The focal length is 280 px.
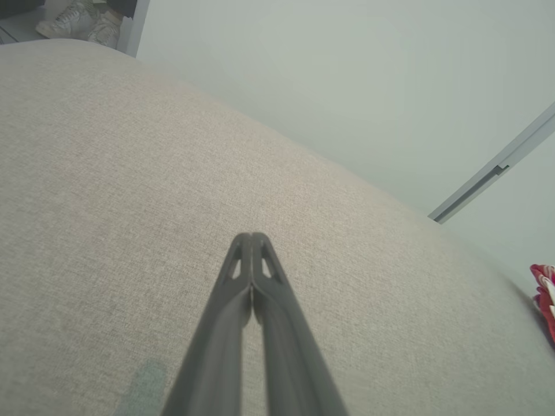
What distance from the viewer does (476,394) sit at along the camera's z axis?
0.252m

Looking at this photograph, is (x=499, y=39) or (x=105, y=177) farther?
(x=499, y=39)

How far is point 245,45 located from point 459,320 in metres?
0.658

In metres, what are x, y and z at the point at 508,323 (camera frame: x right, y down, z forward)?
(0.287, 0.144, 0.371)

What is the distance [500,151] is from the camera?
77.1 centimetres

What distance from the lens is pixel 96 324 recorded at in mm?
144

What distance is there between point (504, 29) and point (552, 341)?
23.78 inches

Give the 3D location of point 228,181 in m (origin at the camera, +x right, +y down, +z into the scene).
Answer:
(-0.049, -0.026, 0.277)

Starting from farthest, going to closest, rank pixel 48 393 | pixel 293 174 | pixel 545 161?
pixel 545 161 → pixel 293 174 → pixel 48 393

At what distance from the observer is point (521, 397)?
283 mm

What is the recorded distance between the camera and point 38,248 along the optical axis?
0.497 feet

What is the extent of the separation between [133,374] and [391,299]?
0.223m

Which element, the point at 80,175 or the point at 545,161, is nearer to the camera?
the point at 80,175

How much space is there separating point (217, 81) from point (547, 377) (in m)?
0.782

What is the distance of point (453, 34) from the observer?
617 millimetres

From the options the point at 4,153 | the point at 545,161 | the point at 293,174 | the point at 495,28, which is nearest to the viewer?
the point at 4,153

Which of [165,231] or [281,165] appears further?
[281,165]

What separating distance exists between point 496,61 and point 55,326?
87.7 cm

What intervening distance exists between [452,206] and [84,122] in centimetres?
94.4

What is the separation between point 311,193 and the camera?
0.344 meters

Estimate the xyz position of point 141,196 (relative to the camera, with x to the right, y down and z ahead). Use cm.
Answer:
(-10.3, -0.9, 21.0)

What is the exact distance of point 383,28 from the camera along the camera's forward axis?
61.7 centimetres

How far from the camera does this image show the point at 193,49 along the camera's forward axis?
0.664 metres
